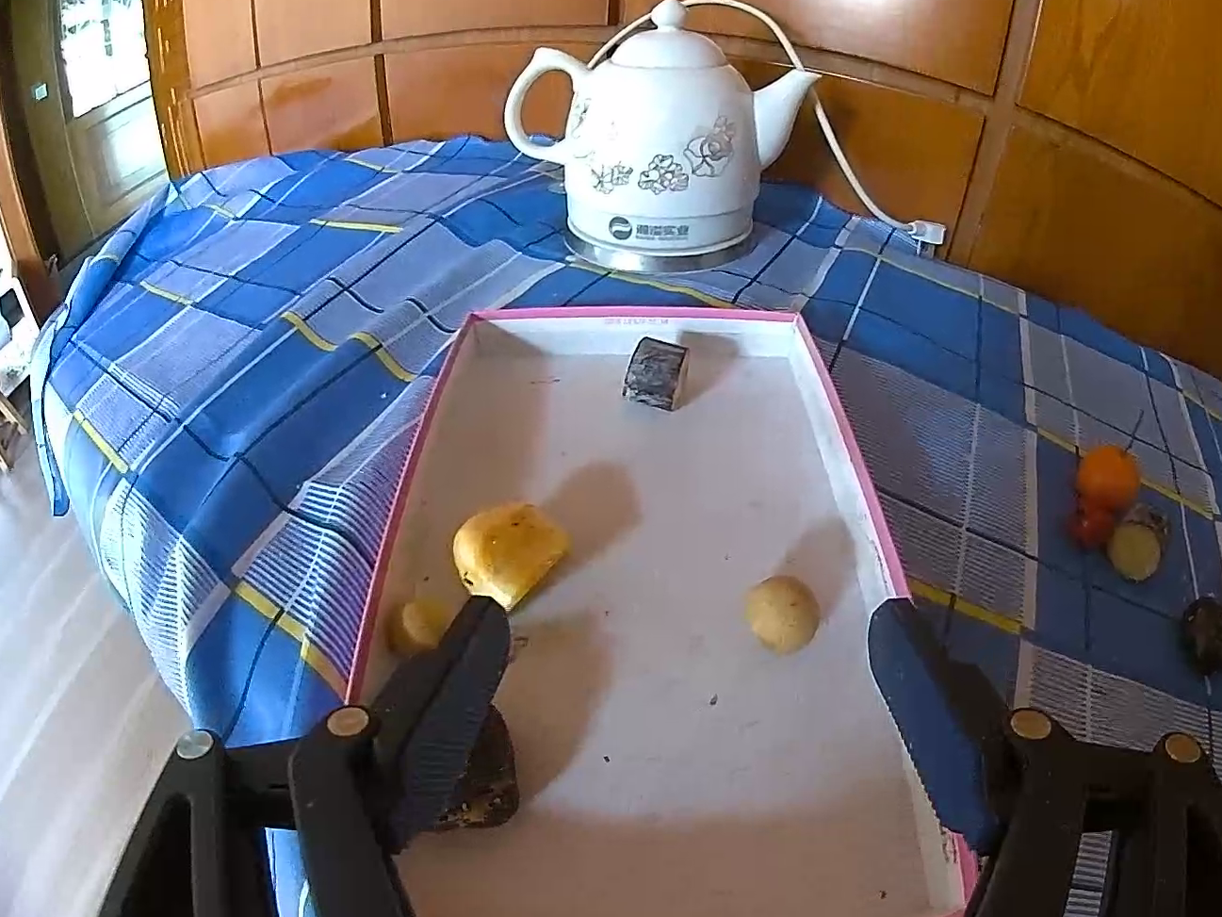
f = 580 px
A laser rangefinder at the camera fires one pulse that strikes both the small yellow fruit at (783, 613) and the white electric kettle. Does the reflection off the small yellow fruit at (783, 613) come back earlier?
Answer:
yes
If you slide a sheet of paper down over the printed photo from its top edge, which of the small yellow fruit at (783, 613) or the white electric kettle gets hidden first?
Answer:
the white electric kettle
